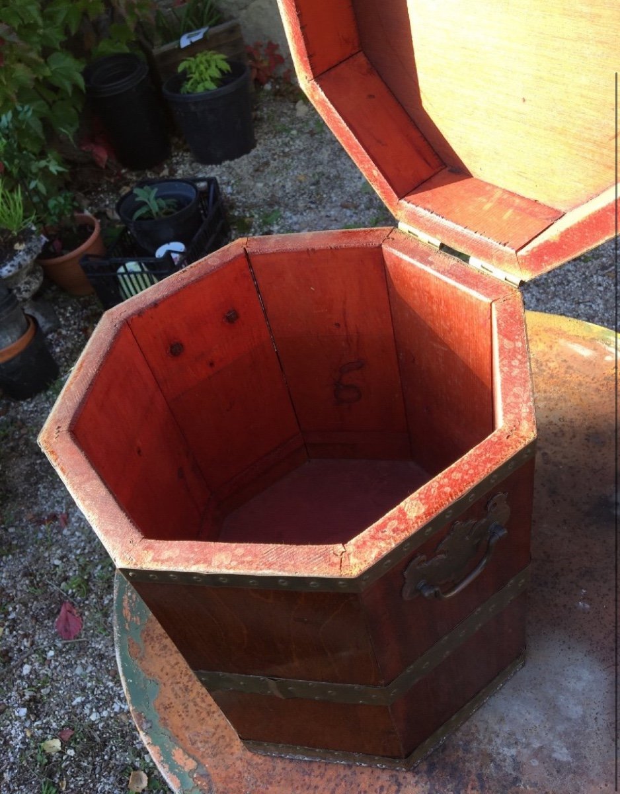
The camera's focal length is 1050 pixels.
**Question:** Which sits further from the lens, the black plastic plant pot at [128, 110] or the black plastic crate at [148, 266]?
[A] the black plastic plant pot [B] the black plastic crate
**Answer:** [A] the black plastic plant pot

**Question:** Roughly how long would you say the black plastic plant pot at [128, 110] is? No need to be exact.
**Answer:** 1 ft

